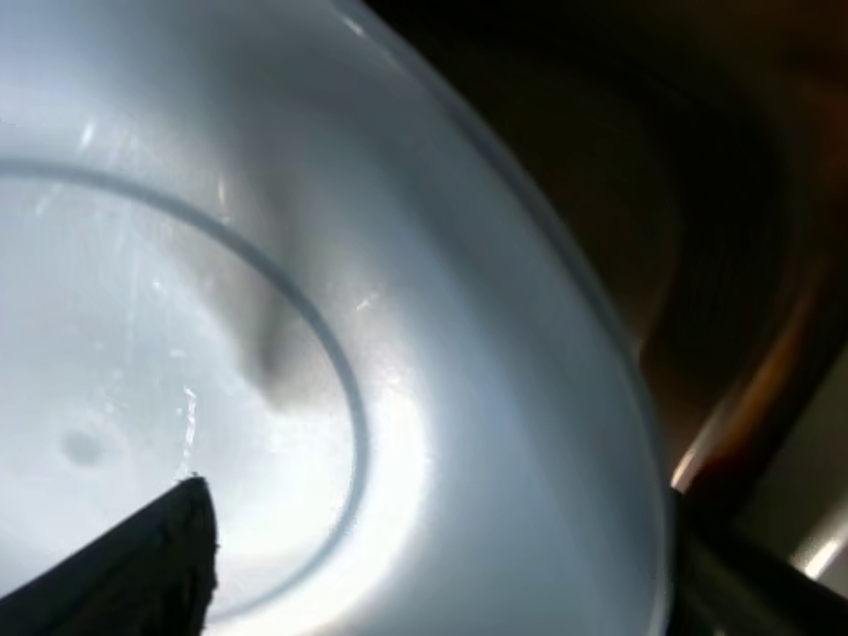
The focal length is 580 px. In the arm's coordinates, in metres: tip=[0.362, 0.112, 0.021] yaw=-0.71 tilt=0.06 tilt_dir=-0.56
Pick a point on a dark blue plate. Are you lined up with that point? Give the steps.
Dark blue plate: pixel (202, 265)
Where the gripper would land: (402, 451)
Gap right in the picture ≈ -0.034 m
Gap up in the picture ≈ 0.038 m
Picture right, in the arm's axes = (cos(yaw), sin(yaw)) = (cos(-0.71), sin(-0.71)) = (0.758, -0.652)
Picture up, in the arm's axes = (-sin(yaw), cos(yaw)) = (0.652, 0.758)
Move = gap right × picture right + gap up × picture up = -0.034 × (0.758, -0.652) + 0.038 × (0.652, 0.758) = (-0.001, 0.051) m
Goal = tip + move = (0.362, 0.112) + (-0.001, 0.051) = (0.361, 0.163) m
Length of the move = √((-0.001)² + 0.051²) = 0.051 m
Lined up (within 0.02 m)? 0.051 ≥ 0.02, so no
